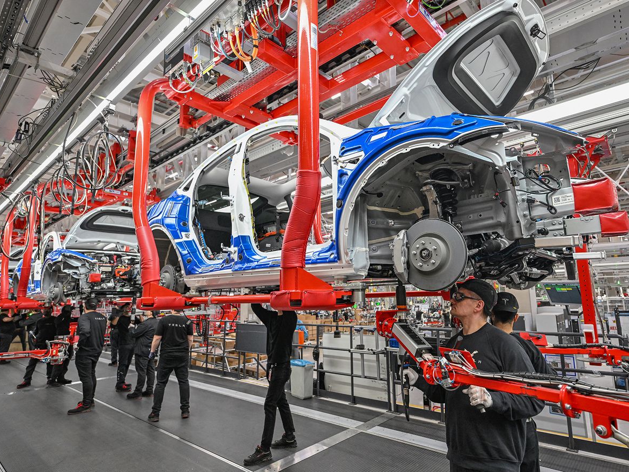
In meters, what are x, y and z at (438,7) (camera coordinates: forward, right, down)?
(3.78, 1.27, -2.34)

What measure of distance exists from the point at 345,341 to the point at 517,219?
4.82m

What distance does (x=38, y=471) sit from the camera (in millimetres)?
3490

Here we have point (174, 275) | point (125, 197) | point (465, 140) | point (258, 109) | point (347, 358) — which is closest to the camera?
point (465, 140)

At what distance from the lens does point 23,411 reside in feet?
18.2

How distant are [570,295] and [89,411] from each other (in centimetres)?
803

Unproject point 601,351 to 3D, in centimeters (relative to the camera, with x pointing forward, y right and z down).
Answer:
(276, 215, 86)

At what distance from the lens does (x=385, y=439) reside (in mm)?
4142

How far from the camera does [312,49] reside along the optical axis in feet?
8.30

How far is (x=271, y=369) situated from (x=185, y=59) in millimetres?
3281

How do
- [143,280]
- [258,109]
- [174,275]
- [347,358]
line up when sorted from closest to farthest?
[143,280], [174,275], [258,109], [347,358]

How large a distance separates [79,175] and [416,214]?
583 centimetres

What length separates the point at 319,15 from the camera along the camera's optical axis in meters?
3.39

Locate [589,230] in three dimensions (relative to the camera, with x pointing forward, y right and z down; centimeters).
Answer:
(211, 157, -3)

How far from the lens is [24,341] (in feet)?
38.4

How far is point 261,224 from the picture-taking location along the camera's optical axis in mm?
4815

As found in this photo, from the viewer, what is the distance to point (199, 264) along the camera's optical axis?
3.81m

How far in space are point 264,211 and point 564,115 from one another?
3439mm

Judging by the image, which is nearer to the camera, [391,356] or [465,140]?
[465,140]

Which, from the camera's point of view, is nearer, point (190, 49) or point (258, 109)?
point (190, 49)

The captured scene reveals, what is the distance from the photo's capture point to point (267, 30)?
339 centimetres

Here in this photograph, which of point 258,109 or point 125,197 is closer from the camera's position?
point 258,109

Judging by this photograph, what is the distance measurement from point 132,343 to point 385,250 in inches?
255
